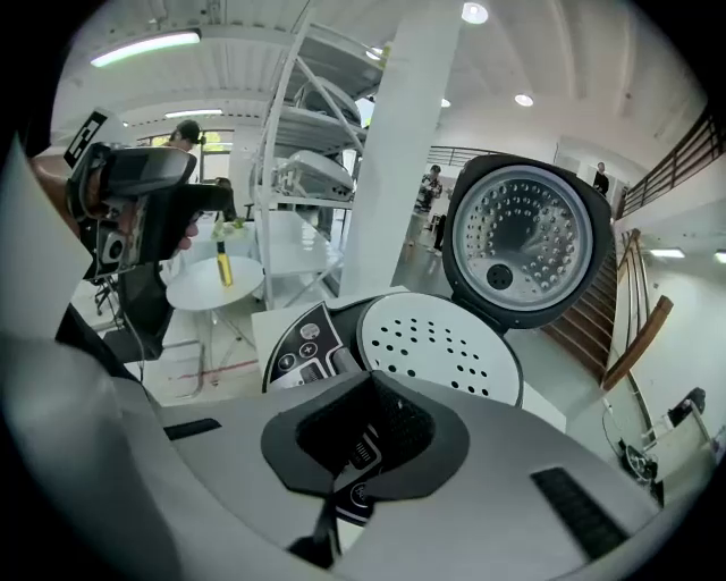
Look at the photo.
How far away does the plate at (441,346) sit from the point where this was shot? (in mm)

259 mm.

camera to point (222,280) distance pls
(in mm)

618 mm.

How far away from the viewer does point (486,299) sit? (in mm)

285 mm.

which one is more distant the lid at (528,244) or point (311,300)

Point (311,300).

Give the depth of point (311,183) relative to the camera. (in mm)

769 mm.

Compute the depth of point (302,264) in camera coordinates. (in mm)

1057 mm.

